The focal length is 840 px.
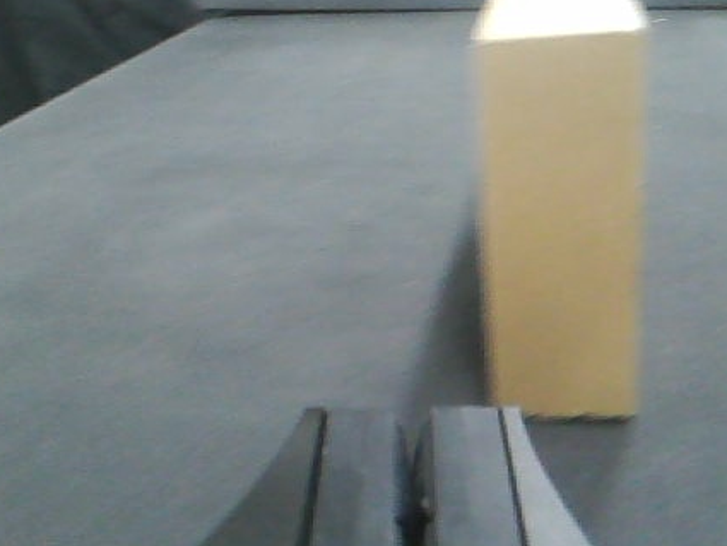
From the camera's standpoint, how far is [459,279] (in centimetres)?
44.2

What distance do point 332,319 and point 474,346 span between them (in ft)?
0.243

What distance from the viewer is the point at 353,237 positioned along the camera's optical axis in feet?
1.627

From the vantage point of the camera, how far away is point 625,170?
0.953 ft

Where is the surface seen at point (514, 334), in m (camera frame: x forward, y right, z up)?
(0.334, 0.059, -0.024)

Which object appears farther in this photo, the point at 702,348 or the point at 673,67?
the point at 673,67

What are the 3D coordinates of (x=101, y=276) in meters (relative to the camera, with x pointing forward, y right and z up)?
(0.482, -0.146, -0.002)

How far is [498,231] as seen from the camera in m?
0.313

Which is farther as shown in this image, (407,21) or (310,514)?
(407,21)

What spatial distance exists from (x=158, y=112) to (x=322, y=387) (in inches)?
17.88

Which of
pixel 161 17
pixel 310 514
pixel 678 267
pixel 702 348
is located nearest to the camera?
pixel 310 514

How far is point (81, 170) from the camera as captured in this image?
2.098ft

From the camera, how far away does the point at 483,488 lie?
0.103 meters

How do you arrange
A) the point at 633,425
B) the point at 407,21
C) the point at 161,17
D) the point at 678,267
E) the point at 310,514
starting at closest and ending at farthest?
the point at 310,514
the point at 633,425
the point at 678,267
the point at 407,21
the point at 161,17

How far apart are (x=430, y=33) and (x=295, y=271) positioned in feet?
1.816

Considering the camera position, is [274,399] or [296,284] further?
[296,284]

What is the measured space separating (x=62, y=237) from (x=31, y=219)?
0.138 feet

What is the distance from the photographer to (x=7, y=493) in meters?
0.333

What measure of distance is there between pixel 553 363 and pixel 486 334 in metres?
0.062

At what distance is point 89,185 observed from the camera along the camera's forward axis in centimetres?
60.8

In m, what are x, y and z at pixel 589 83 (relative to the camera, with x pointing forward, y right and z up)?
(0.277, 0.075, 0.063)

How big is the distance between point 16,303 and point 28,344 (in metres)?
0.049

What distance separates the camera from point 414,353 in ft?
1.274
